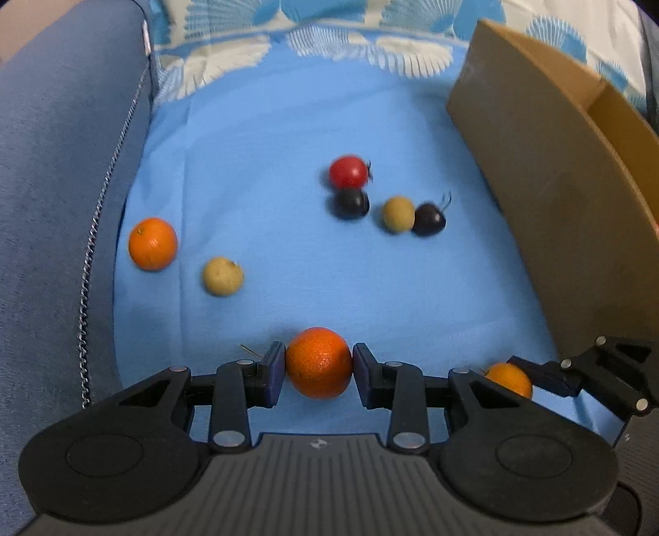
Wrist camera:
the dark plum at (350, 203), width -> 3 cm.
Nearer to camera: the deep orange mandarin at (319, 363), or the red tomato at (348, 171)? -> The deep orange mandarin.
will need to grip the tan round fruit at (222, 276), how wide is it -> 3 cm.
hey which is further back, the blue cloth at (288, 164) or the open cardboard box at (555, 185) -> The blue cloth.
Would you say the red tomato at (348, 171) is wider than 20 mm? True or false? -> True.
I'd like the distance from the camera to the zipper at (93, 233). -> 19 cm.
